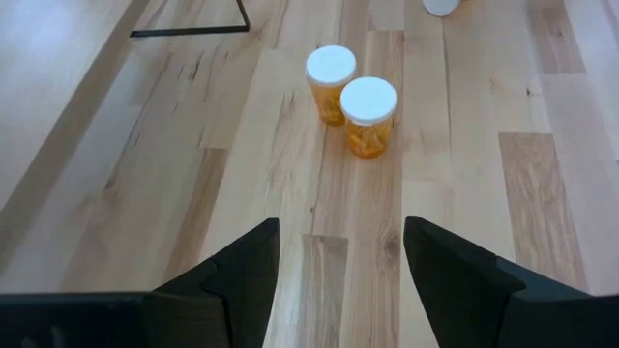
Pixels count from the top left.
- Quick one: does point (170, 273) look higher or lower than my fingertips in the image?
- Lower.
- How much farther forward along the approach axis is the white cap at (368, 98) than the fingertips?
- 16.4 cm.
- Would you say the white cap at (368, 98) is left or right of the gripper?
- Right.
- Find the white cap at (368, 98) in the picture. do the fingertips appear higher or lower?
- Lower.
